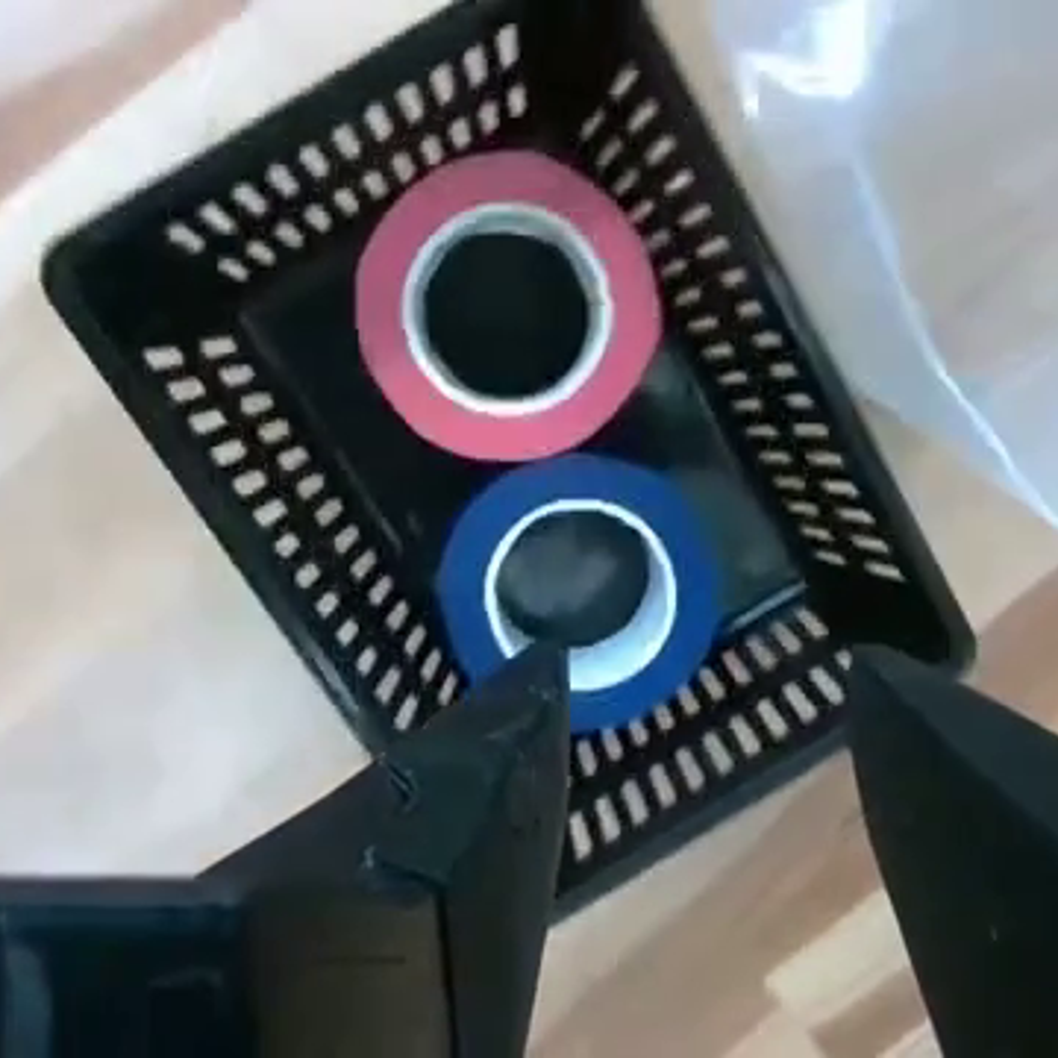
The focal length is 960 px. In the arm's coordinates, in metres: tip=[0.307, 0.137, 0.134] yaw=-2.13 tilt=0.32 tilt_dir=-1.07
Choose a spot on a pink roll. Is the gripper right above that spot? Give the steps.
Pink roll: at (504, 192)
Spot straight below the gripper: (589, 586)
Offset right in the image ≈ -0.020 m
Offset up in the image ≈ 0.083 m
Image right, in the arm's axes = (cos(yaw), sin(yaw)) = (cos(-2.13), sin(-2.13)) = (-0.531, -0.848)
Image up, in the arm's axes = (-sin(yaw), cos(yaw)) = (0.848, -0.531)
Move = offset right · image right + offset up · image up = -0.020 · (-0.531, -0.848) + 0.083 · (0.848, -0.531) = (0.081, -0.027) m
Goal = tip + move = (0.307, 0.137) + (0.081, -0.027) = (0.388, 0.110) m
Length of the move = √(0.081² + (-0.027)²) = 0.085 m
Lined up (within 0.02 m)? 0.085 ≥ 0.02, so no
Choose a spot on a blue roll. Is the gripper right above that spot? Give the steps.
Blue roll: at (633, 665)
Spot straight below the gripper: (589, 586)
Offset right in the image ≈ 0.008 m
Offset up in the image ≈ -0.017 m
Image right, in the arm's axes = (cos(yaw), sin(yaw)) = (cos(-2.13), sin(-2.13)) = (-0.531, -0.848)
Image up, in the arm's axes = (-sin(yaw), cos(yaw)) = (0.848, -0.531)
Move = offset right · image right + offset up · image up = 0.008 · (-0.531, -0.848) + (-0.017) · (0.848, -0.531) = (-0.019, 0.002) m
Goal = tip + move = (0.307, 0.137) + (-0.019, 0.002) = (0.288, 0.139) m
Length of the move = √((-0.019)² + 0.002²) = 0.019 m
Lined up (within 0.02 m)? 0.019 < 0.02, so yes
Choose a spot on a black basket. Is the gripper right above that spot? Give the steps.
Black basket: at (195, 280)
Spot straight below the gripper: (589, 586)
Offset right in the image ≈ -0.081 m
Offset up in the image ≈ 0.065 m
Image right, in the arm's axes = (cos(yaw), sin(yaw)) = (cos(-2.13), sin(-2.13)) = (-0.531, -0.848)
Image up, in the arm's axes = (-sin(yaw), cos(yaw)) = (0.848, -0.531)
Move = offset right · image right + offset up · image up = -0.081 · (-0.531, -0.848) + 0.065 · (0.848, -0.531) = (0.098, 0.034) m
Goal = tip + move = (0.307, 0.137) + (0.098, 0.034) = (0.405, 0.171) m
Length of the move = √(0.098² + 0.034²) = 0.104 m
Lined up (within 0.02 m)? 0.104 ≥ 0.02, so no
